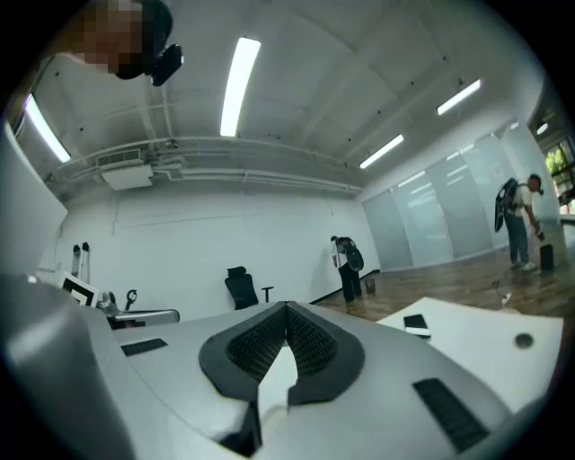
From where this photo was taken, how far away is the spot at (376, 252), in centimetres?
In camera coordinates, the spot at (376, 252) has a depth of 403 cm.

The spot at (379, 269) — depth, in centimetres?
In camera coordinates, the spot at (379, 269) has a depth of 398 cm.

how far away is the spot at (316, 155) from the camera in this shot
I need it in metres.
In camera coordinates, the spot at (316, 155) has a depth of 3.35 m.

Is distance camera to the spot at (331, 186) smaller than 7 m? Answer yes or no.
yes

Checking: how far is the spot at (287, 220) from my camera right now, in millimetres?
In camera coordinates, the spot at (287, 220) has a depth of 3063 mm.

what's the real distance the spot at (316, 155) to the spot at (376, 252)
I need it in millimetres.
The Euclidean distance from the spot at (316, 155) to the spot at (376, 252) measures 3587 mm.

